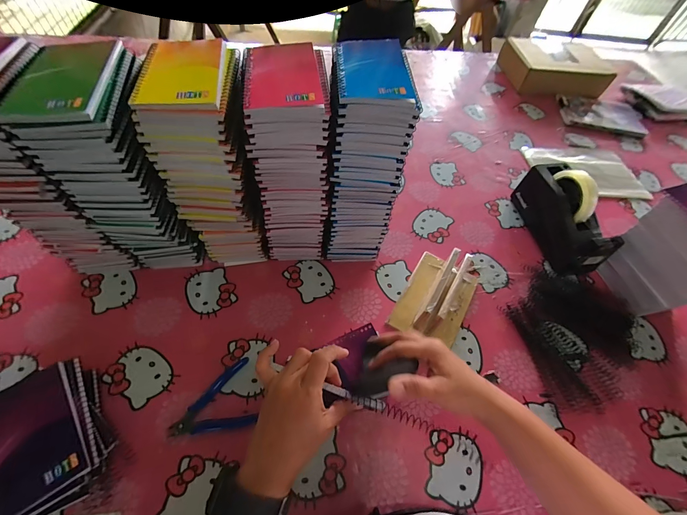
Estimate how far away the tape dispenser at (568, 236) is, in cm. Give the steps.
Endpoints: (532, 167), (596, 268)
Physical span ~ 22.6 cm
Span in the image = sqrt((596 - 532)**2 + (268 - 167)**2) = 120 px
Focal length ~ 300 px
Depth = focal length * physical span / span in the image = 300 * 22.6 / 120 = 56.5 cm
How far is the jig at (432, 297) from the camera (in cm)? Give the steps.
Endpoints: (457, 247), (420, 333)
Physical span ~ 15.1 cm
Span in the image = sqrt((457 - 420)**2 + (333 - 247)**2) = 94 px
Depth = focal length * physical span / span in the image = 300 * 15.1 / 94 = 48.2 cm
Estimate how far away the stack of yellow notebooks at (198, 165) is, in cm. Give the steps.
Endpoints: (192, 40), (222, 264)
Physical span ~ 33.0 cm
Span in the image = sqrt((222 - 192)**2 + (264 - 40)**2) = 226 px
Depth = focal length * physical span / span in the image = 300 * 33.0 / 226 = 43.8 cm
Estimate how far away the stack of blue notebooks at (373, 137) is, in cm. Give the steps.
Endpoints: (377, 40), (371, 260)
Physical span ~ 33.1 cm
Span in the image = sqrt((377 - 371)**2 + (260 - 40)**2) = 220 px
Depth = focal length * physical span / span in the image = 300 * 33.1 / 220 = 45.1 cm
